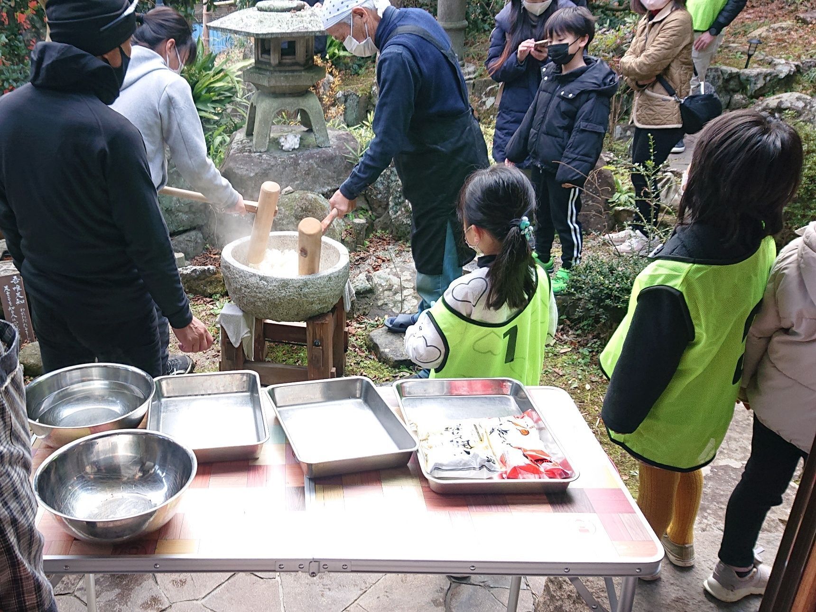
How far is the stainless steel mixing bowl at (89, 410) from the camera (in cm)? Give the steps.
Edges: (27, 417), (153, 384)
Real span ≈ 38.8 cm
Apparent span = √((153 - 27)² + (417 - 384)²) = 130 px
Focal length ≈ 680 px
Distance = focal length · real span / apparent span = 680 · 38.8 / 130 = 203.0 cm
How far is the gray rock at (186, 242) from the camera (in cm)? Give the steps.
Edges: (173, 251), (204, 239)
Real span ≈ 28.1 cm
Apparent span = √((204 - 173)² + (251 - 239)²) = 33 px
Distance = focal length · real span / apparent span = 680 · 28.1 / 33 = 579.0 cm
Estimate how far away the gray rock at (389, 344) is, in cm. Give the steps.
Edges: (383, 326), (396, 368)
Real span ≈ 28.8 cm
Apparent span = √((396 - 383)² + (368 - 326)²) = 44 px
Distance = focal length · real span / apparent span = 680 · 28.8 / 44 = 445.1 cm
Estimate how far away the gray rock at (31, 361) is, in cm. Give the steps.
Edges: (27, 343), (33, 377)
Real span ≈ 21.1 cm
Apparent span = √((33 - 27)² + (377 - 343)²) = 35 px
Distance = focal length · real span / apparent span = 680 · 21.1 / 35 = 409.9 cm
